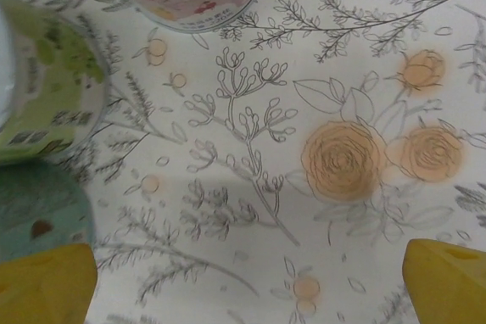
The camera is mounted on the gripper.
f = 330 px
<question>For the teal can seen at x=23, y=209 to switch to the other side of the gripper, must it move right or left in the camera's view?</question>
<answer>Right.</answer>
<question>Which vertical edge of the frame is not the closest one to the lime-green can seen at x=48, y=91, left or right?</question>
<answer>Right.</answer>
<question>If the right side of the image is trimmed away right up to the gripper, is the teal can seen at x=23, y=209 removed?</question>
<answer>No.</answer>
